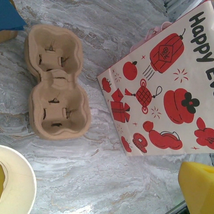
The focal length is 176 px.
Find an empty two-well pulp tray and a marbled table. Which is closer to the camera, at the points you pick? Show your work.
Empty two-well pulp tray: pixel (58, 87), depth ≈ 31.2 cm
Marbled table: pixel (121, 178), depth ≈ 40.4 cm
Depths: 31.2 < 40.4
Closer to the camera: empty two-well pulp tray
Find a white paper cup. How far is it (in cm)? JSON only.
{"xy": [22, 176], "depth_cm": 20.3}
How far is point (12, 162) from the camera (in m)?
0.21
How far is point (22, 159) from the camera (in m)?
0.17
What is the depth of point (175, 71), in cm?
26.5
